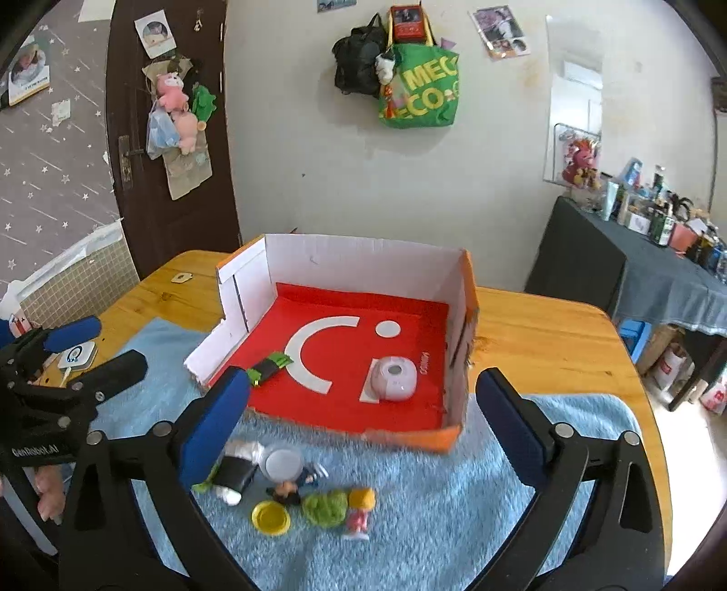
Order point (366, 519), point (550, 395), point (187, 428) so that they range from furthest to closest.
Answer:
point (550, 395) > point (366, 519) > point (187, 428)

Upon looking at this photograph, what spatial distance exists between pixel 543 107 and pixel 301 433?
1.289 m

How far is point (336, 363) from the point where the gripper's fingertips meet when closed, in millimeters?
201

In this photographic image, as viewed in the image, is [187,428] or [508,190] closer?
[187,428]

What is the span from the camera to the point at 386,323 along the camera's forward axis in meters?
0.380

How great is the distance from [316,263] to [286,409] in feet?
0.687

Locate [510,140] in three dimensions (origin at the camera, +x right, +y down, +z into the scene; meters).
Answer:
(0.602, -0.644, 0.869)

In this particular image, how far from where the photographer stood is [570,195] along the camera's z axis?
0.871 meters

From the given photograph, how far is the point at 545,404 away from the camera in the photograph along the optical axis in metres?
0.245

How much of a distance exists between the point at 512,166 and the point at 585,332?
892 millimetres

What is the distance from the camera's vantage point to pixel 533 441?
0.063m

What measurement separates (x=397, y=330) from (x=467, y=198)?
37.68 inches

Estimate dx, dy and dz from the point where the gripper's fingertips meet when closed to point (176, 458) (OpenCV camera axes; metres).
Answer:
(-0.052, 0.007, -0.075)

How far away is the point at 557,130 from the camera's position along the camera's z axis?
0.738m

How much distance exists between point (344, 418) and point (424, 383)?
0.315 feet

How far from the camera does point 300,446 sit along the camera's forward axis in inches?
9.20

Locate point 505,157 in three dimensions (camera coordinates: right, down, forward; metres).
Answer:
(0.591, -0.581, 0.920)

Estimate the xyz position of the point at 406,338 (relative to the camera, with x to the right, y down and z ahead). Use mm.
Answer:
(59, 49, 354)

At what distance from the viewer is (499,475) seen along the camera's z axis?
0.616 ft

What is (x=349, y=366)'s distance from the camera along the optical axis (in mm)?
321

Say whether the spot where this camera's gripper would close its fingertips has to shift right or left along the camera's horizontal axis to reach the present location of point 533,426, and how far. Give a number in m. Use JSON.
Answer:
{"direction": "right", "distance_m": 0.051}

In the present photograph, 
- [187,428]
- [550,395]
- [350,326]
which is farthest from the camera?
[350,326]

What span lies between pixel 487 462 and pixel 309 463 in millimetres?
161

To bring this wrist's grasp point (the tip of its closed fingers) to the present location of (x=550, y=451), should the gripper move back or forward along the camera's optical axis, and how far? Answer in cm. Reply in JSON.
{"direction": "back", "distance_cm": 7.3}

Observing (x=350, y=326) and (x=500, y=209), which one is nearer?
(x=350, y=326)

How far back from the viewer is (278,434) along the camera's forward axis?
9.54 inches
